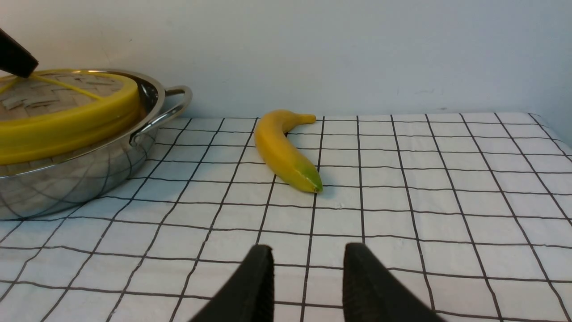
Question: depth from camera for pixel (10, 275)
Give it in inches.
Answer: Somewhere near 12.9 inches.

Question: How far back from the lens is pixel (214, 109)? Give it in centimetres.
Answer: About 58.9 centimetres from the camera.

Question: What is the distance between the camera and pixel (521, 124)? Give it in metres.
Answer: It's 0.537 metres away.

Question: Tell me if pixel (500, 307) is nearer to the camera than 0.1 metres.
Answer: Nope.

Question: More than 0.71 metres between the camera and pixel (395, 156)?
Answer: Nope.

